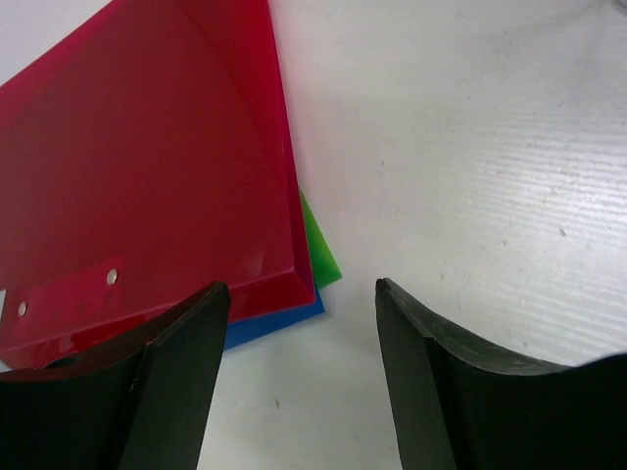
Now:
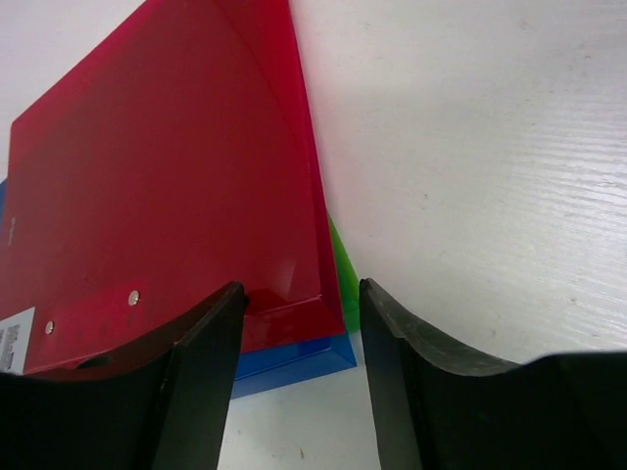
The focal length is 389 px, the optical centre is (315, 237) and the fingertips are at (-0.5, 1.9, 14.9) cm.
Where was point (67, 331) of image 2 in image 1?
[41, 312]
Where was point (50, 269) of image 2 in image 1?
[21, 253]
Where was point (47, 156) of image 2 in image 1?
[13, 145]
